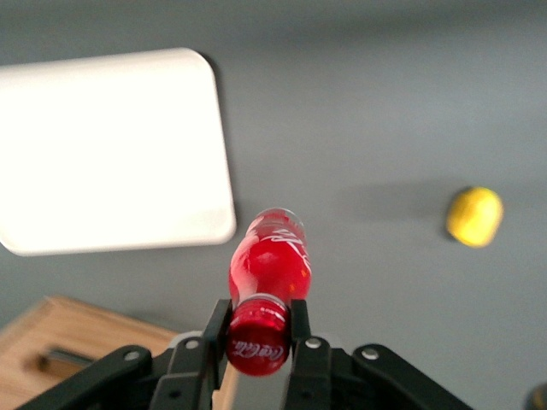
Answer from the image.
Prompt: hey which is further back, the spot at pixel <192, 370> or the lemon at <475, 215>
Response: Seen from the camera, of the spot at pixel <192, 370> and the lemon at <475, 215> the further one is the lemon at <475, 215>.

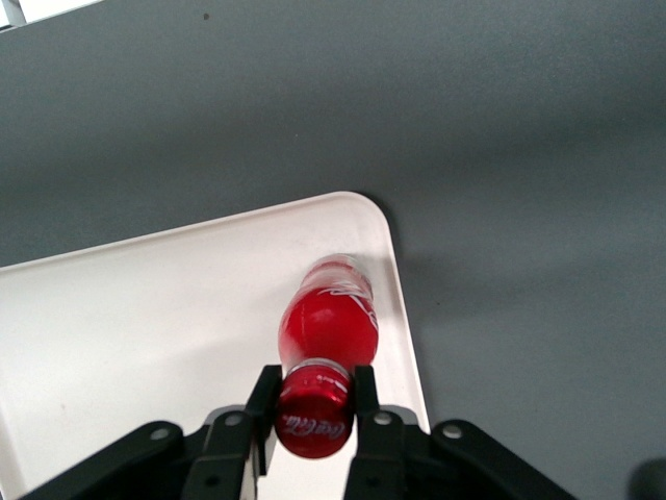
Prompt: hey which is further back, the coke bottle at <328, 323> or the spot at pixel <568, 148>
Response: Seen from the camera, of the coke bottle at <328, 323> and the spot at pixel <568, 148> the further one is the spot at pixel <568, 148>.

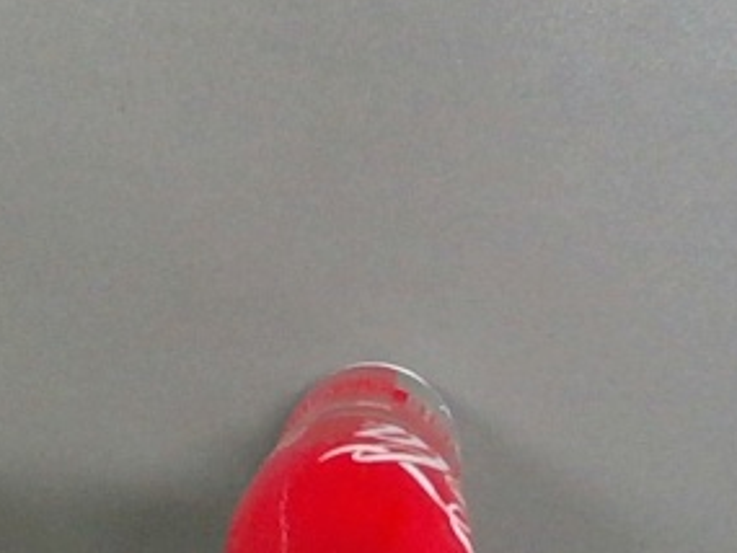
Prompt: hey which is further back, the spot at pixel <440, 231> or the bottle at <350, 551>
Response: Seen from the camera, of the spot at pixel <440, 231> and the bottle at <350, 551> the further one is the spot at pixel <440, 231>.

